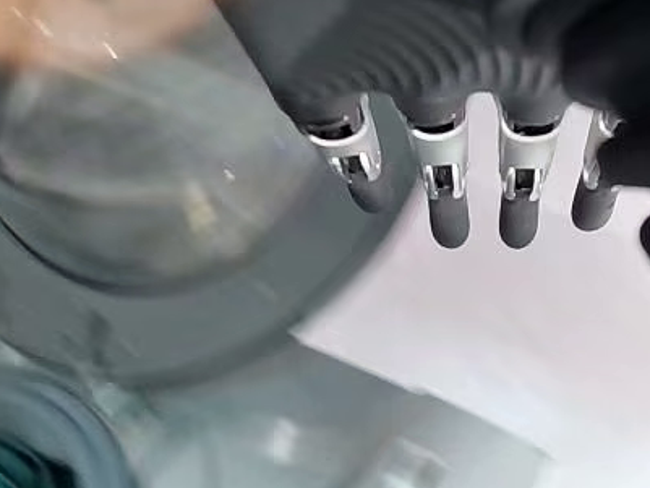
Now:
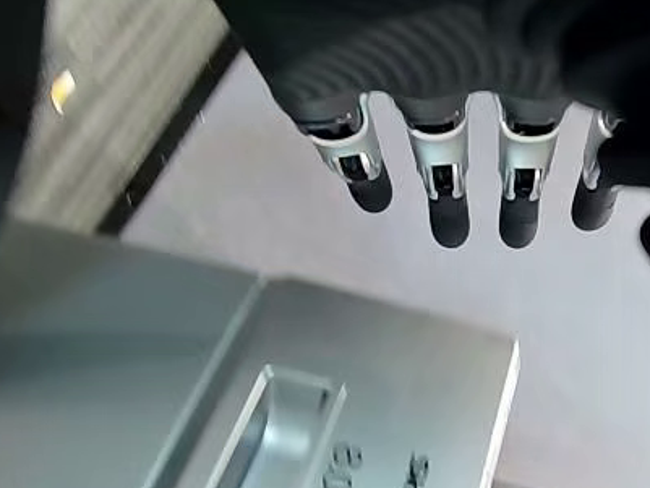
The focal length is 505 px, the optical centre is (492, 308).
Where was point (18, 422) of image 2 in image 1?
[247, 445]
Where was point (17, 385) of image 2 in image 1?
[249, 422]
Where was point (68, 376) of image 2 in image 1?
[282, 423]
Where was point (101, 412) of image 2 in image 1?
[298, 449]
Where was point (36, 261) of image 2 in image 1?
[272, 351]
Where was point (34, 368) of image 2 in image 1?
[262, 414]
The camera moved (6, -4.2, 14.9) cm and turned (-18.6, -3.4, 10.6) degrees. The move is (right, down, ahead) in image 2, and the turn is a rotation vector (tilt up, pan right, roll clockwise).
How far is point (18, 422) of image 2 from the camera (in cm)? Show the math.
In image 1: (247, 445)
Lens distortion: small
With the camera's turn undone = (247, 445) rotated by (18.6, 3.4, -10.6) degrees = (306, 314)
Parallax in x = 306 - 18 = 288 px
Pixels from centre = 306 - 492 = -186 px
Depth = (focal length * move right - pixels from centre * move ahead) / parallax = (505 * 6 - (-186) * 14.9) / 288 = (3030 - (-2771.4)) / 288 = 5801.4 / 288 = 20.1 cm
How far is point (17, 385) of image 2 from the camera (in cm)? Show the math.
In image 1: (249, 422)
Lens distortion: small
With the camera's turn undone = (249, 422) rotated by (18.6, 3.4, -10.6) degrees = (301, 294)
Parallax in x = 301 - 17 = 284 px
Pixels from centre = 301 - 492 = -191 px
Depth = (focal length * move right - pixels from centre * move ahead) / parallax = (505 * 6 - (-191) * 14.9) / 284 = (3030 - (-2845.9)) / 284 = 5875.9 / 284 = 20.7 cm
